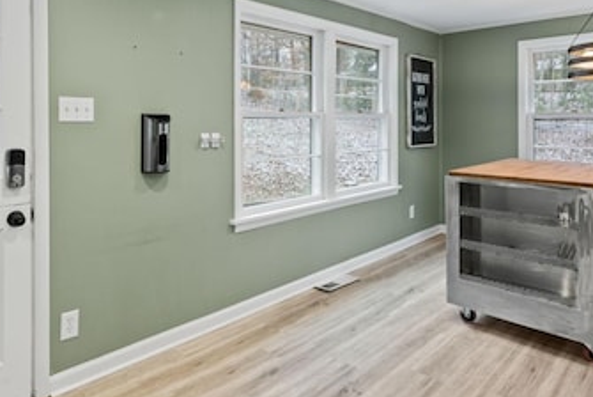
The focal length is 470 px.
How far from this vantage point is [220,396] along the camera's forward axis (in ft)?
8.12

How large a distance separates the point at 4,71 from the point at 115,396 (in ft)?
5.35

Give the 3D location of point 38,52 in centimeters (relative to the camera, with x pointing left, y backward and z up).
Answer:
(122, -210, 69)

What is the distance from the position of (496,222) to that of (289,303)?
154 cm

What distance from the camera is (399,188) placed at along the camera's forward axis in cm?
480

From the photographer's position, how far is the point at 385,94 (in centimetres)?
462

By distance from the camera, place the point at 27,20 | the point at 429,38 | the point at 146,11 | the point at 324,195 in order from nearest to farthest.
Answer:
the point at 27,20
the point at 146,11
the point at 324,195
the point at 429,38

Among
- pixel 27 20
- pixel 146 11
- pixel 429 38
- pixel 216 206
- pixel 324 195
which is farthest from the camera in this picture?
pixel 429 38

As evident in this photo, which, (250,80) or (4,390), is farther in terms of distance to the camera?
(250,80)

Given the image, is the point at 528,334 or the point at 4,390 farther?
the point at 528,334

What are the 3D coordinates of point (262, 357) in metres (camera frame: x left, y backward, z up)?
(0.20, -2.84, -0.87)

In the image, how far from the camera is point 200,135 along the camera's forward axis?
114 inches

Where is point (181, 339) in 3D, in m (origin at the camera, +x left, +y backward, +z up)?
(0.70, -2.96, -0.82)

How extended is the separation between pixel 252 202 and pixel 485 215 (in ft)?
5.19

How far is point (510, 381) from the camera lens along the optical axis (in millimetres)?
2671

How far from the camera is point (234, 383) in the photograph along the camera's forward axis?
2.58 meters

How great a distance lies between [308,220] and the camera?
381 centimetres

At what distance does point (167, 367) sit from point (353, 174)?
2397 millimetres

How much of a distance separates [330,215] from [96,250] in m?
2.02

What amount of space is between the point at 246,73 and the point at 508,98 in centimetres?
309

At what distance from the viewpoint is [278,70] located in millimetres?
3505

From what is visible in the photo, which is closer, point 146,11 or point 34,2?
point 34,2

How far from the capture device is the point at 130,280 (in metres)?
2.66
